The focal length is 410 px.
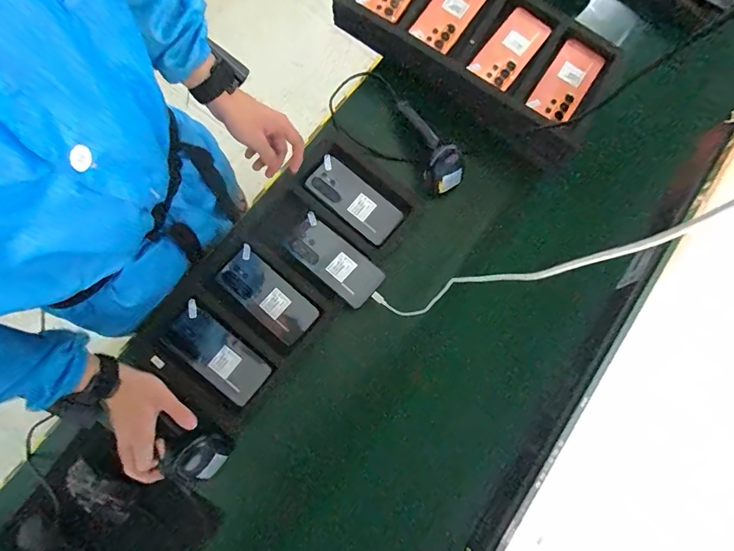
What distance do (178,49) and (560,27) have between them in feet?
2.260

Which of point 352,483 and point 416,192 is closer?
point 352,483

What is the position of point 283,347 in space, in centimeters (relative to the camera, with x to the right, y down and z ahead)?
(-13.6, 11.6, 64.8)

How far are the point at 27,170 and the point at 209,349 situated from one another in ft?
1.352

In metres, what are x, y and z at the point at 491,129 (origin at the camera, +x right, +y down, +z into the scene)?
(0.219, -0.257, 0.726)

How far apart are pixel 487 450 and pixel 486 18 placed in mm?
737

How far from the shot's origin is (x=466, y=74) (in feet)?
2.356

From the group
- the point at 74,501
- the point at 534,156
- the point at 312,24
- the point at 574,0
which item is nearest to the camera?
the point at 74,501

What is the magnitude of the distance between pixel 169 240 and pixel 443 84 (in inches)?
21.01

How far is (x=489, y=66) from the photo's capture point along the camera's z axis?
2.368ft

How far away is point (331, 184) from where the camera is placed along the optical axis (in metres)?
0.712

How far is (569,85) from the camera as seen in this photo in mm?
738

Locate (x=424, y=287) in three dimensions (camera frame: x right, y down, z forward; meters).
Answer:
(0.092, 0.020, 0.665)

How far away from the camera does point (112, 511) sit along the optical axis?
55.8cm

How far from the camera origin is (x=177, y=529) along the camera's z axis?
22.42 inches

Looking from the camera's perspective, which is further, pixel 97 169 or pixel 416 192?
pixel 416 192

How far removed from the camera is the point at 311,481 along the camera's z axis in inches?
23.64

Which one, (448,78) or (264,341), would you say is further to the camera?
(448,78)

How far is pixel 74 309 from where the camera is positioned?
51.0cm

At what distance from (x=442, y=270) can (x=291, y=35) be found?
1.281 meters

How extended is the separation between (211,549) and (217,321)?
0.328 metres

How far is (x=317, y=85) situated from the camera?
5.107 feet

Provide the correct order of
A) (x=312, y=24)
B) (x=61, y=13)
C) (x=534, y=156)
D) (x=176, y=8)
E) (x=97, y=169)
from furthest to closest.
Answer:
(x=312, y=24) → (x=534, y=156) → (x=176, y=8) → (x=97, y=169) → (x=61, y=13)
